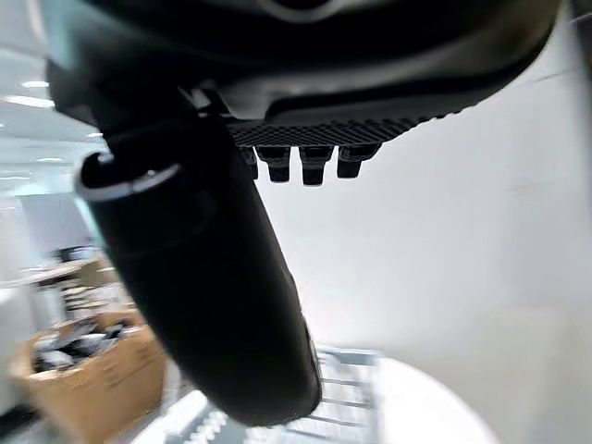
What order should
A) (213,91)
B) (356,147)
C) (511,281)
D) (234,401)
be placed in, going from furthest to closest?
(511,281) > (356,147) > (234,401) > (213,91)

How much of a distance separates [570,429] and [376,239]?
644 mm

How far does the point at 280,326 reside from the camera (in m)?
0.075

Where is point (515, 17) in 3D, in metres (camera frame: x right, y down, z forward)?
(0.038, -0.037, 0.048)

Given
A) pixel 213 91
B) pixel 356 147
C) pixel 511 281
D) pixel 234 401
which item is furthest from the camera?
pixel 511 281

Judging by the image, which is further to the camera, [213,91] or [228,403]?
[228,403]

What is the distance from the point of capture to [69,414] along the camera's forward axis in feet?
3.591

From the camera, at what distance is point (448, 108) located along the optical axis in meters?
0.070

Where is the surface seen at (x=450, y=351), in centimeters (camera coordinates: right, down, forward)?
(39.2, 30.6, 70.6)

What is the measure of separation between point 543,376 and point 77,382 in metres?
1.579

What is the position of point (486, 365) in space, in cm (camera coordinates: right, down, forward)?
(46.9, 33.5, 68.7)

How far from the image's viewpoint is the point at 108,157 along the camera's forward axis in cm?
5.9

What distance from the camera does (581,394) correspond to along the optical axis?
2.059ft

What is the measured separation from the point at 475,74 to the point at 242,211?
5.7 centimetres

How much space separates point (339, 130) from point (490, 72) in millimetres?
37

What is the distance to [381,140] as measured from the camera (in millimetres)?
93

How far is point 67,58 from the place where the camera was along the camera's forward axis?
0.050 m

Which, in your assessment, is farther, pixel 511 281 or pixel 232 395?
pixel 511 281

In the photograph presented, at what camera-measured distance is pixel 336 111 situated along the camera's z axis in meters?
0.069

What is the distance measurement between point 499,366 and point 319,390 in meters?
0.806

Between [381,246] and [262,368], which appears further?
[381,246]

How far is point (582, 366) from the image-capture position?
2.027ft

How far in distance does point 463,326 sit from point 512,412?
25.0 cm
